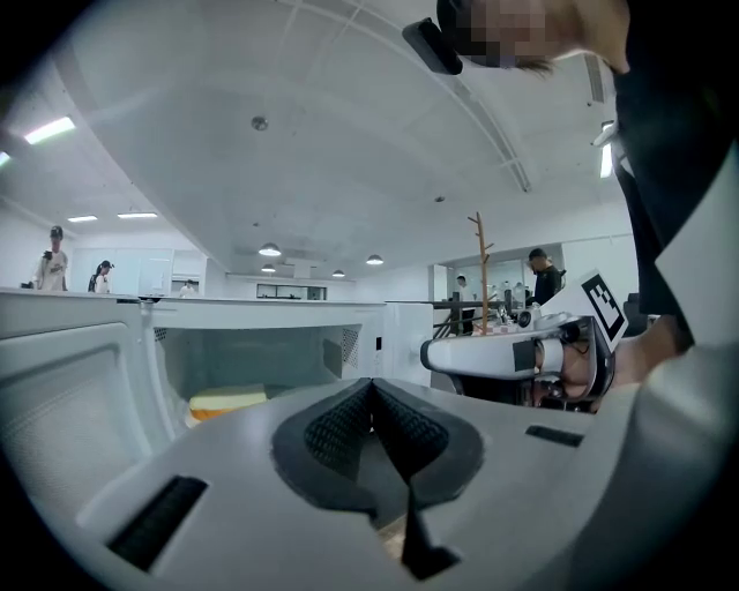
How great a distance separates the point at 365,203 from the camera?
372.8 centimetres

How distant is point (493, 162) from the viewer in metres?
2.328

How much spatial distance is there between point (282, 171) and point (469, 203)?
4.214 m

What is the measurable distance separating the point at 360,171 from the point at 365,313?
3.451 m

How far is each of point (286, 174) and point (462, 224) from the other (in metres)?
4.106

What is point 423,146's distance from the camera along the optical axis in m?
2.280

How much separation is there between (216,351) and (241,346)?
2.48 inches

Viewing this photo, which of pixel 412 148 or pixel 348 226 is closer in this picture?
pixel 412 148

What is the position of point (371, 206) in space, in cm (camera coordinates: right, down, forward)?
(4.8, -210.2, 382.2)

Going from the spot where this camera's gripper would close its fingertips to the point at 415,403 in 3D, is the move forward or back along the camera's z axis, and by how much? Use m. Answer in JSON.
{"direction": "back", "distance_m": 0.036}

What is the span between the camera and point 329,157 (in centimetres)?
246.0

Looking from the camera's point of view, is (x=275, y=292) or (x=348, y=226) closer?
(x=348, y=226)

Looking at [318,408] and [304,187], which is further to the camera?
[304,187]

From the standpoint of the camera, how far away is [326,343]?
1.318ft

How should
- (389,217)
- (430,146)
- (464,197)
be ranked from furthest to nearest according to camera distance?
(389,217) → (464,197) → (430,146)

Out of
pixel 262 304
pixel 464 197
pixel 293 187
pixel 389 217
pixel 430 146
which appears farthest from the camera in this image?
pixel 389 217

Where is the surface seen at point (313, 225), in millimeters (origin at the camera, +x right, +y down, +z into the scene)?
(-1476, -1863, 4340)

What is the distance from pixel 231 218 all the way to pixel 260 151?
6.900 feet

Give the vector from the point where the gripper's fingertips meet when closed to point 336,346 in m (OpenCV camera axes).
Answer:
(-0.076, 0.054, 0.243)

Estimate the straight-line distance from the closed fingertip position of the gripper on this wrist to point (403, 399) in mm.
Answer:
32

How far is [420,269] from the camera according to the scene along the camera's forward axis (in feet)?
18.153

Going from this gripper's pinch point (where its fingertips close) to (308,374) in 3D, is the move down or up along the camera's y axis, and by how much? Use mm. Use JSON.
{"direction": "down", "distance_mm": 166}

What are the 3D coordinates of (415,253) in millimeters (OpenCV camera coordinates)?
(1446, -1336, 5317)

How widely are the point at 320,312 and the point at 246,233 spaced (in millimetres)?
5356

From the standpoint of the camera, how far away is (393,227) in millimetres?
4697

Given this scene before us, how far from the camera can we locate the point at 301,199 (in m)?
3.338

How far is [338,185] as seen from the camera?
10.222 feet
